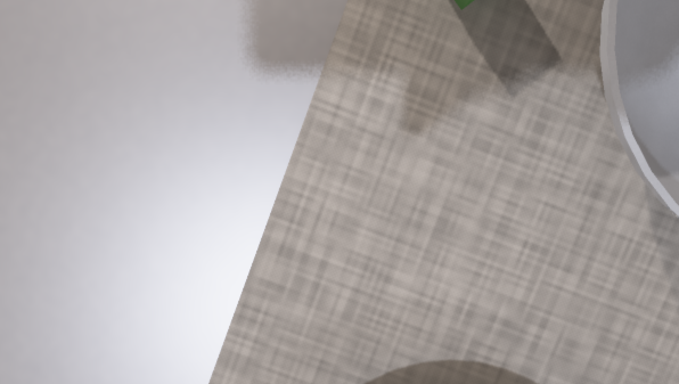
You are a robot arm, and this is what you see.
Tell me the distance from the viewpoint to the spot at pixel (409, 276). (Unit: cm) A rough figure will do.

31

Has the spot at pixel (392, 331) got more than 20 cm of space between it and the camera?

yes

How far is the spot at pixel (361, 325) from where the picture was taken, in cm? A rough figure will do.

31

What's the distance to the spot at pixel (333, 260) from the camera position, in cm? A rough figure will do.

31

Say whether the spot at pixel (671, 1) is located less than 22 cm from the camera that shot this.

no

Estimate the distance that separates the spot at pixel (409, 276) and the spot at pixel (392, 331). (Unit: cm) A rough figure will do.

3

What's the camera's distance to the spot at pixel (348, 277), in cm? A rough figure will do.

31

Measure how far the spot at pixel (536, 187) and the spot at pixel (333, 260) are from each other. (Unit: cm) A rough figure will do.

11

